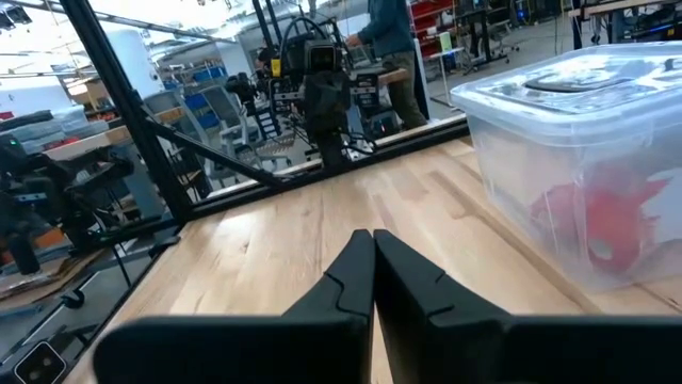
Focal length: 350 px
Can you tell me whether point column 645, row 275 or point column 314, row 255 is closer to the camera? Point column 645, row 275
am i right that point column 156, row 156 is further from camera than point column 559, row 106 Yes
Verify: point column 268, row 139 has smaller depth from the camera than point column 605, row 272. No
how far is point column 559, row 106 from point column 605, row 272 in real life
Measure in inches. 5.6 inches
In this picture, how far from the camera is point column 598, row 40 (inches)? 133.7 inches
